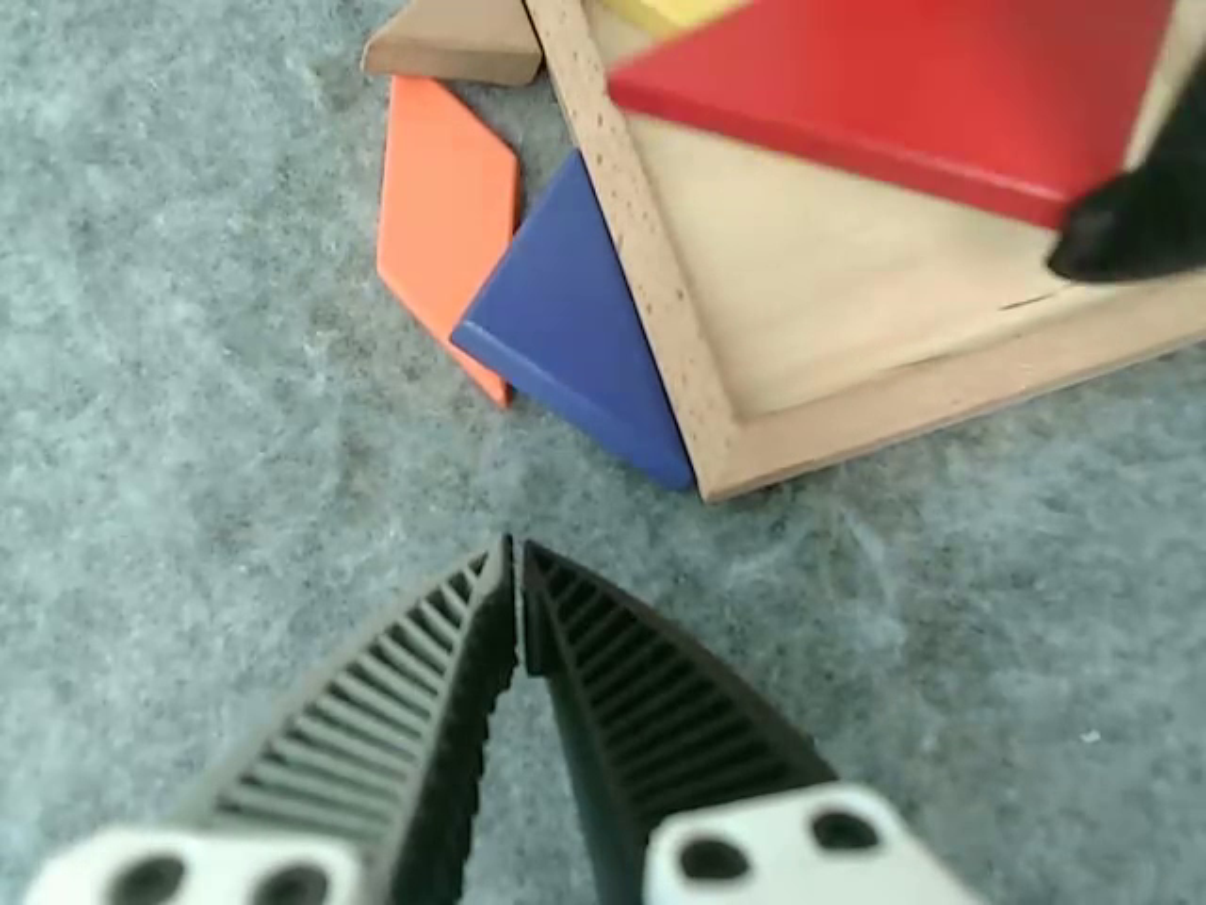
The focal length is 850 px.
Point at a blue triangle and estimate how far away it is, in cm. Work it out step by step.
Position in the image: (568, 312)
Edges: (492, 369), (638, 317)
Size in the image = √((638 − 492)² + (369 − 317)²) = 155 px
Physical size ≈ 2.4 cm
Distance = focal length × physical size ÷ size in the image = 850 × 2.4 ÷ 155 = 13.2 cm
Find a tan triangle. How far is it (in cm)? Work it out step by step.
Position in the image: (456, 38)
Edges: (368, 43), (537, 43)
Size in the image = 537 − 368 = 169 px
Physical size ≈ 3.0 cm
Distance = focal length × physical size ÷ size in the image = 850 × 3.0 ÷ 169 = 15.1 cm
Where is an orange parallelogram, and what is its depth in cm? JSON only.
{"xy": [443, 198], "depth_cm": 14.9}
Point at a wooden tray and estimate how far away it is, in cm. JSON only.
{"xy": [660, 321], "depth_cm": 13.3}
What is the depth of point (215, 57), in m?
0.159
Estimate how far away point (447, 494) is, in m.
0.140
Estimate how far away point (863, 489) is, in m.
0.135
